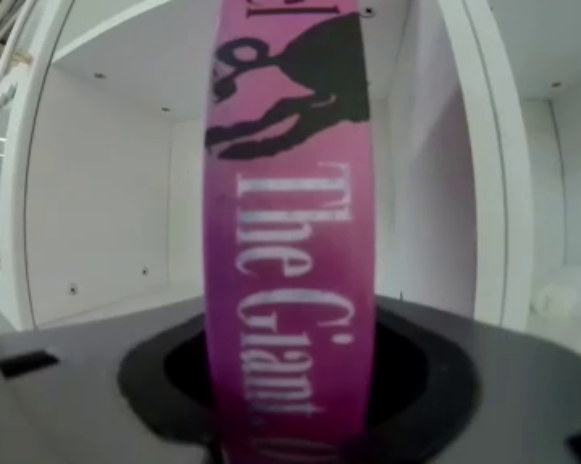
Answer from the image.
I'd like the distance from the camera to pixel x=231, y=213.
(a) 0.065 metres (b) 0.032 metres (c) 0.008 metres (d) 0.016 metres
(a)
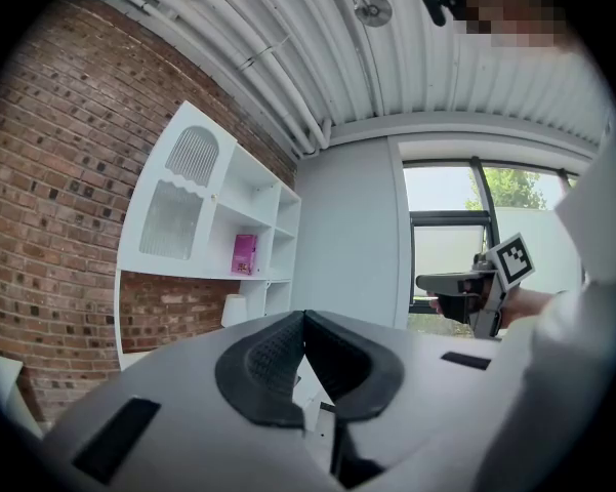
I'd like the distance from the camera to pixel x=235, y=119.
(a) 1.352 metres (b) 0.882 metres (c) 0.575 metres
(b)
